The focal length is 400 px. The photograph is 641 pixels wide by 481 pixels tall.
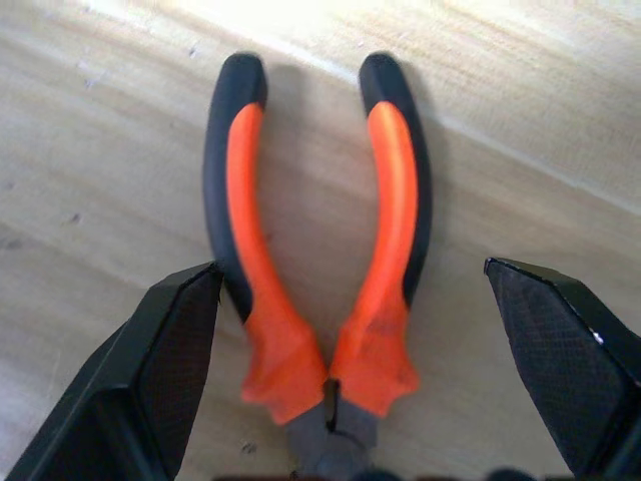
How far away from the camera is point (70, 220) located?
0.107 metres

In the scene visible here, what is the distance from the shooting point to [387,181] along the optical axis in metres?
0.101

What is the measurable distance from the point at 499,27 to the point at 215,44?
0.287 ft

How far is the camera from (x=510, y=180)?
0.118 m

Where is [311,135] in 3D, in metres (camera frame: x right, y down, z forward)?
(-0.001, -0.030, 0.114)

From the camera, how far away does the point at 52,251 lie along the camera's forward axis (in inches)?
4.19

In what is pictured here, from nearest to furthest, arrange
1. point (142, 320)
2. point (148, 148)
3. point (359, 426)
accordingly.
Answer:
point (142, 320) → point (359, 426) → point (148, 148)

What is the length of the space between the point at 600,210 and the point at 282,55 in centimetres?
10.6

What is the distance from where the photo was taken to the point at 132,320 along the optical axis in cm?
6.9

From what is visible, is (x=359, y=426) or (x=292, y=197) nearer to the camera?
(x=359, y=426)

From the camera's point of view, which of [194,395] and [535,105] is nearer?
[194,395]

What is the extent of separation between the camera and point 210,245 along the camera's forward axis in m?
0.107

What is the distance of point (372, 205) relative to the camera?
112 mm

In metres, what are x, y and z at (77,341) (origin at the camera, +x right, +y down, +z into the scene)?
(-0.064, 0.027, 0.104)

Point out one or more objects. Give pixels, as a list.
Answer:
- orange-and-black-handled needle-nose pliers [379, 291]

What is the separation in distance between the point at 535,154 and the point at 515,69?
0.027 metres

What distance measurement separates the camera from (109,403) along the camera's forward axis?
59 millimetres
